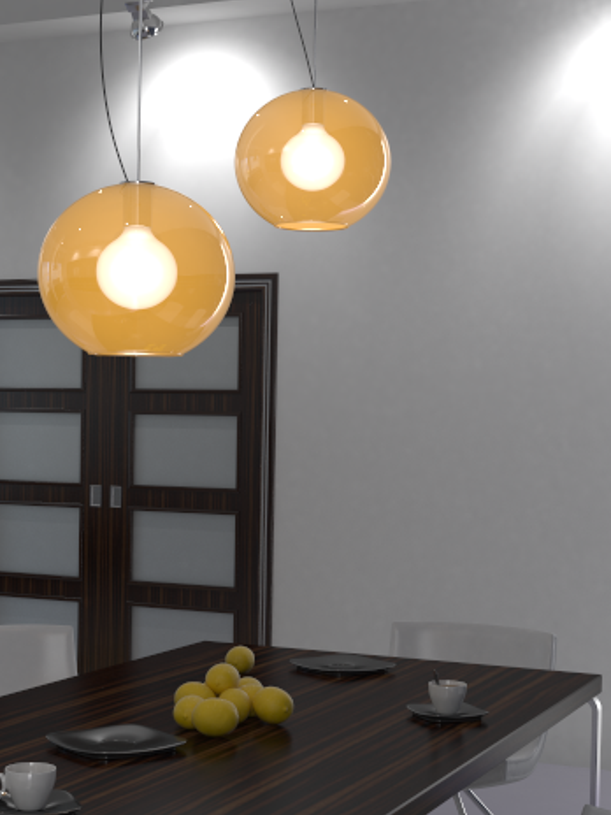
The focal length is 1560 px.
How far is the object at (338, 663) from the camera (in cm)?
395.0
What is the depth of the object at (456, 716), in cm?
333.7
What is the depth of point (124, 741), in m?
2.965
